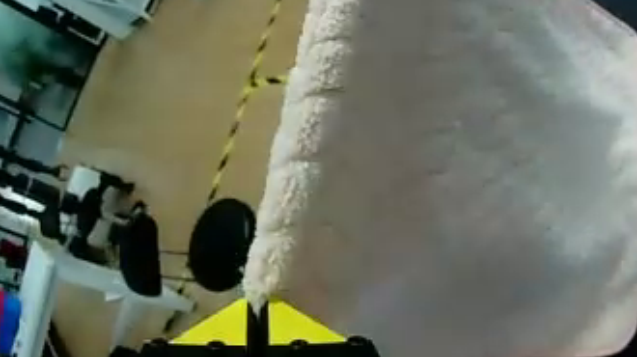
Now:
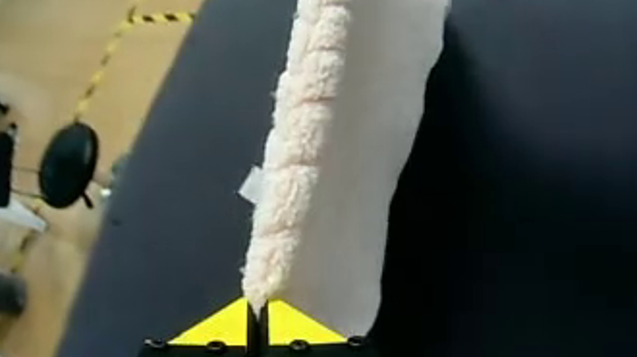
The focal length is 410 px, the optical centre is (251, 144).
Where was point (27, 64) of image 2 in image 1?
[147, 140]
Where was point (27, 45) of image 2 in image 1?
[143, 120]
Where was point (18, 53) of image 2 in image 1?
[133, 129]
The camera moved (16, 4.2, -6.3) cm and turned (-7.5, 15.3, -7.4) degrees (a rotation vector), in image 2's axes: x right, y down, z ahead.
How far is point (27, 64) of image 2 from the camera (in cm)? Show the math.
In image 1: (147, 140)
Lens distortion: too large to triangulate
Estimated depth: about 242.0 cm
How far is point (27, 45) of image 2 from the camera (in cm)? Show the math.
In image 1: (143, 120)
Lens distortion: too large to triangulate
Estimated depth: about 253.9 cm
